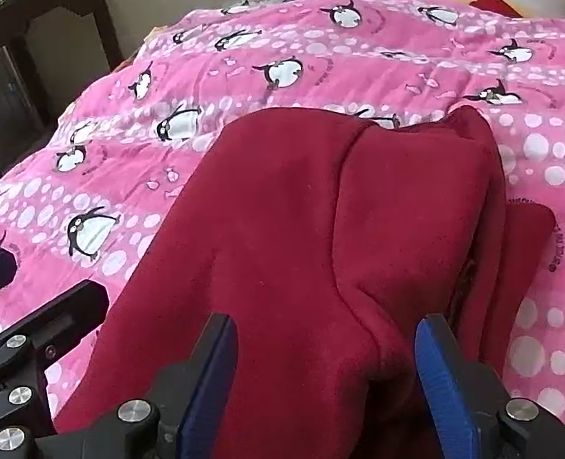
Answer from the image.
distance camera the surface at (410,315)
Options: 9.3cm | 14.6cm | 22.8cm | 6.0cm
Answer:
14.6cm
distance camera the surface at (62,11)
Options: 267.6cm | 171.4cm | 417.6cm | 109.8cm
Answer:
171.4cm
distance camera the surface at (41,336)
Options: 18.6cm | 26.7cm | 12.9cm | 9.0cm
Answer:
12.9cm
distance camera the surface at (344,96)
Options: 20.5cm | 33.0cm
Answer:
33.0cm
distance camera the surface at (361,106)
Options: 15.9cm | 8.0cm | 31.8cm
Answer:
31.8cm
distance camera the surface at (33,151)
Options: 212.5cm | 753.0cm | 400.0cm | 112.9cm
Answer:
212.5cm
